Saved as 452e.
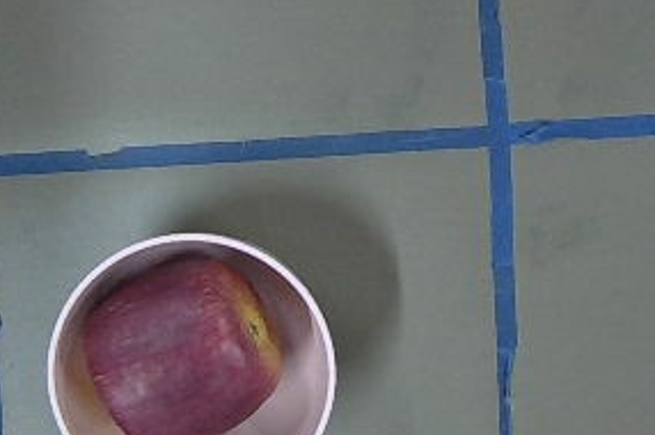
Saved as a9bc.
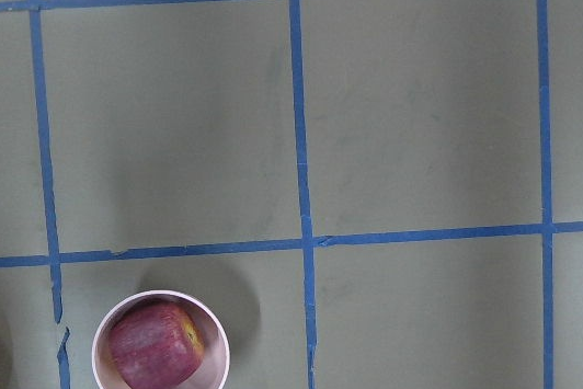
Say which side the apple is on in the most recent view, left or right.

Left.

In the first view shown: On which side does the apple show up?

Left.

